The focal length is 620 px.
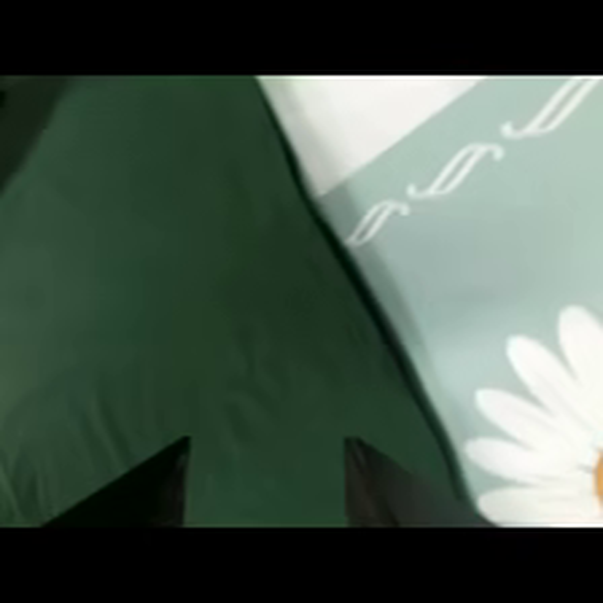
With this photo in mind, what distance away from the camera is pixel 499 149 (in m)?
0.193

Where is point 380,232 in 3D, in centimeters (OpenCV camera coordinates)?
(4.4, -3.8, 22.7)

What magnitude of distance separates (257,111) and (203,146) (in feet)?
0.089

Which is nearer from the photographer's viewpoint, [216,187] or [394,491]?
[394,491]

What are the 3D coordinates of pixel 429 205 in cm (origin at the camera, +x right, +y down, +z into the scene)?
(5.8, -4.5, 21.3)

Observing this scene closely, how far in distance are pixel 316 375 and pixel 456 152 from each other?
0.105 metres

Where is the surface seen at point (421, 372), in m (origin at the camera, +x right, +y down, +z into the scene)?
(0.060, 0.014, 0.233)

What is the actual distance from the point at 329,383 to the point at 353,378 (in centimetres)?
1.1

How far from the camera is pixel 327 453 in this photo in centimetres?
26.5

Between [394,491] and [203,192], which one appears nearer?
[394,491]

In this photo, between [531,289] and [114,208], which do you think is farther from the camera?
[114,208]

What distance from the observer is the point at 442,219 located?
211 mm

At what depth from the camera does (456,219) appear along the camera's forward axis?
208 mm

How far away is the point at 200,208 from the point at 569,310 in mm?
148

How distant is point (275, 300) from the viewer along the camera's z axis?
0.856ft

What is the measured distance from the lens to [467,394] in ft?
0.735

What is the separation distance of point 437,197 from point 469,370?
62mm

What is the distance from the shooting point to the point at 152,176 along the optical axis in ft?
0.875

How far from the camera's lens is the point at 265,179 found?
0.249 metres

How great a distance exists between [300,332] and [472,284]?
2.97 inches

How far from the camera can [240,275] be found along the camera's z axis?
0.264 m
